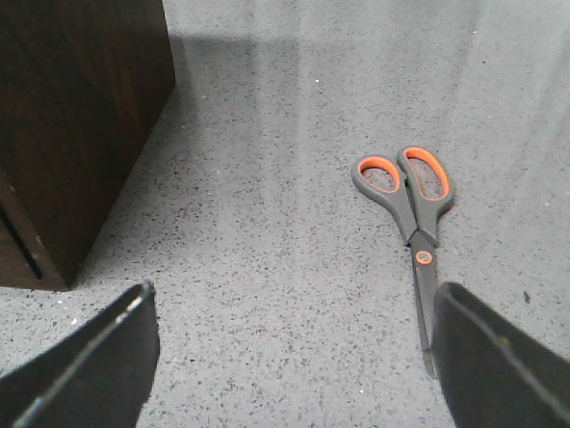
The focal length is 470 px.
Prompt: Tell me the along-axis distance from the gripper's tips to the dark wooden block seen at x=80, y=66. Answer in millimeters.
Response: The forward distance from the fingertips along the gripper's axis to the dark wooden block seen at x=80, y=66 is 205 mm.

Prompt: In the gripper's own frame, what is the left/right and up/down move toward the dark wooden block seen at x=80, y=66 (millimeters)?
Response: Centering the claw on the dark wooden block seen at x=80, y=66 means moving it 133 mm to the left and 37 mm up.

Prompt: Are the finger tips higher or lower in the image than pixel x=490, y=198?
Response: The finger tips are lower in the image.

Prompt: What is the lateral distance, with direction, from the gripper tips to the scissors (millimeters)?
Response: The side-to-side move that centers the gripper on the scissors is 91 mm to the right.

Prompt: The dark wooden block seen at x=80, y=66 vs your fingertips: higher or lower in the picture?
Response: The dark wooden block seen at x=80, y=66 is higher in the picture.

